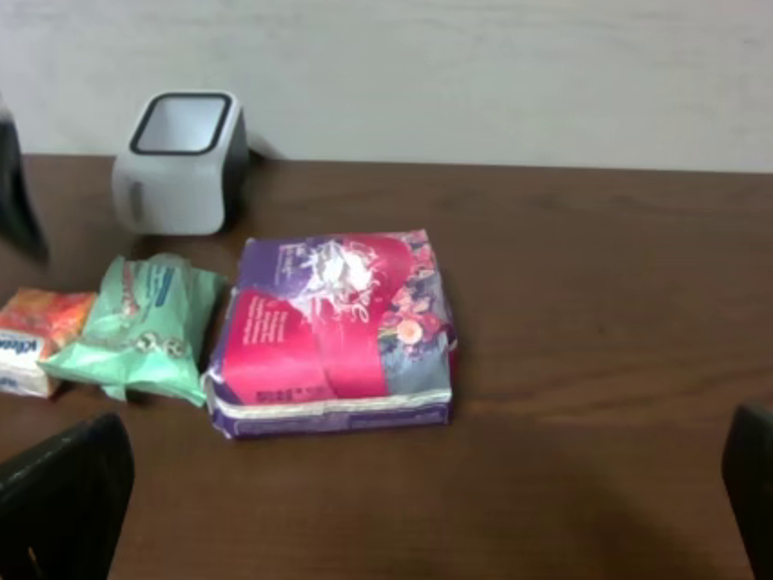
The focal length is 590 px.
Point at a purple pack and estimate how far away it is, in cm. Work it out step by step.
Location: (336, 336)
Edge pixels: (217, 340), (452, 325)
Size in the image = sqrt((452 - 217)^2 + (340 - 325)^2) = 235 px
Real size ≈ 11.8 cm
Distance from the camera = focal length * real size / size in the image = 590 * 11.8 / 235 = 29.6 cm
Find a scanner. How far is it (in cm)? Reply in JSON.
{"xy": [184, 153], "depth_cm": 46.4}
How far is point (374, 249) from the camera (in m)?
0.35
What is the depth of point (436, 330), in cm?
29.8
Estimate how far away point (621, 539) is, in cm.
25.9
